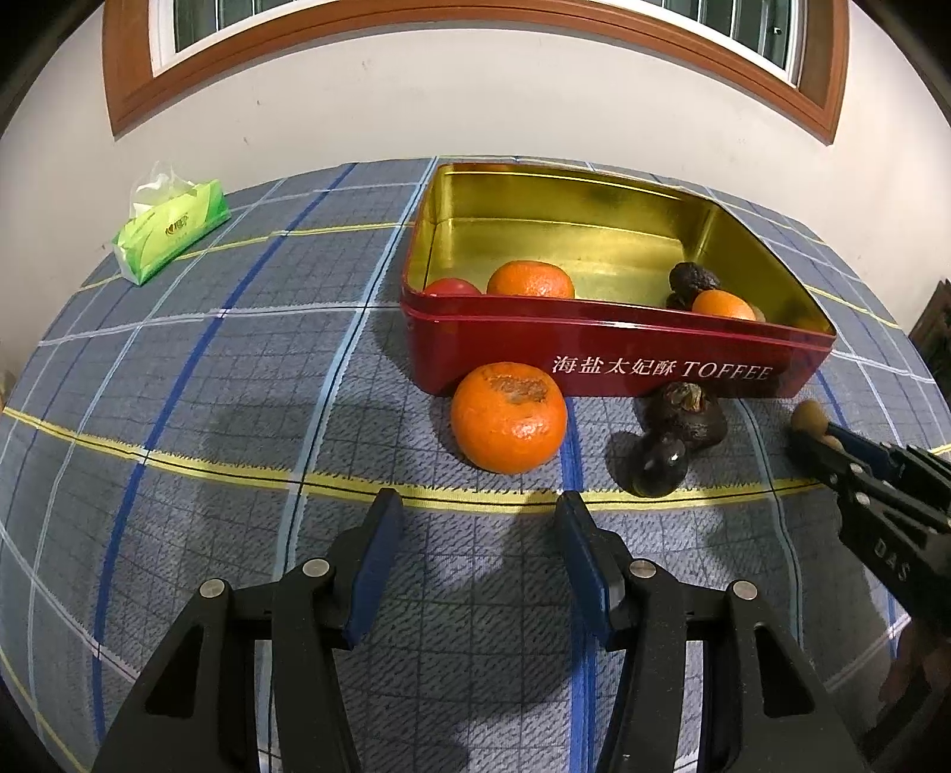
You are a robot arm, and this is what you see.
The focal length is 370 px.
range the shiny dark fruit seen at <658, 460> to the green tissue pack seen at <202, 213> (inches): 17.8
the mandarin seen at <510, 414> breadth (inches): 1.6
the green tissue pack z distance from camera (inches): 10.7
